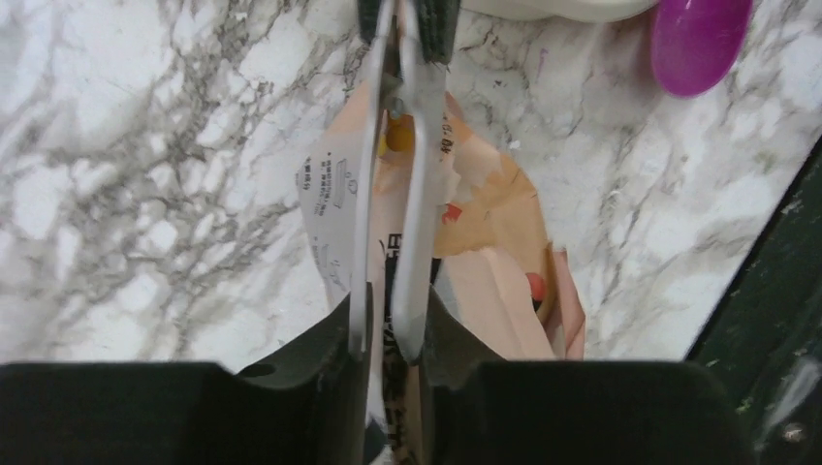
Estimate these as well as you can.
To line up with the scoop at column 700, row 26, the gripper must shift right.
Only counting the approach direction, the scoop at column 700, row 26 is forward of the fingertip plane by 175 mm.
